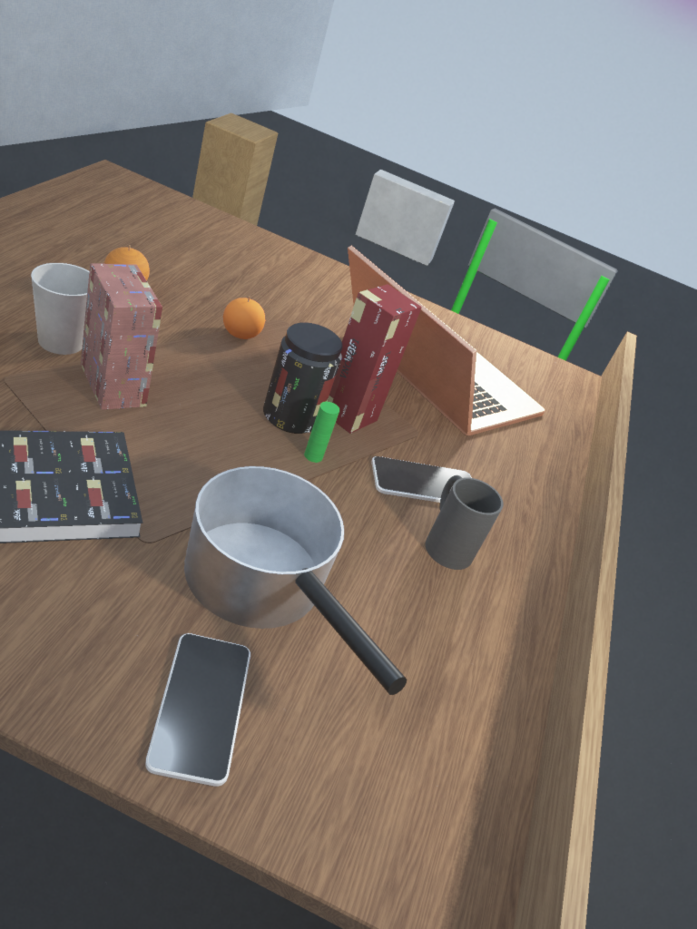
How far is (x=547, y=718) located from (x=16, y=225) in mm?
1204

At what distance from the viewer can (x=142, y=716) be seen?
0.763 m

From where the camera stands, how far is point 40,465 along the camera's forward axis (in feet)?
3.085

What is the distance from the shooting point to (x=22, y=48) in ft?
11.673

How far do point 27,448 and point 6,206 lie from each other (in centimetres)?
71.7

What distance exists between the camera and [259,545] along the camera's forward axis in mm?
976

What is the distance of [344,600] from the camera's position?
0.954m

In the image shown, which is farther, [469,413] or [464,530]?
[469,413]

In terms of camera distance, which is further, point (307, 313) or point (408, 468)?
point (307, 313)

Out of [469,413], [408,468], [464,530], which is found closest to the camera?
[464,530]

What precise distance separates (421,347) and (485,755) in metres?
0.661

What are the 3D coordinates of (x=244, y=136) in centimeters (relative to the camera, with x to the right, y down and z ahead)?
(-38.4, -121.2, 291.6)

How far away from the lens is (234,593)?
2.787ft

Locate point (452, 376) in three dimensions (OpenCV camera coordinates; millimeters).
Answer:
(163, -139, 1238)

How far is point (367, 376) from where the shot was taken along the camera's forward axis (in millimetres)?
1155

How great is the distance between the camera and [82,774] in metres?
0.705

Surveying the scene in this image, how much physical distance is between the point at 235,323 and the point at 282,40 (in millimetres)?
4565
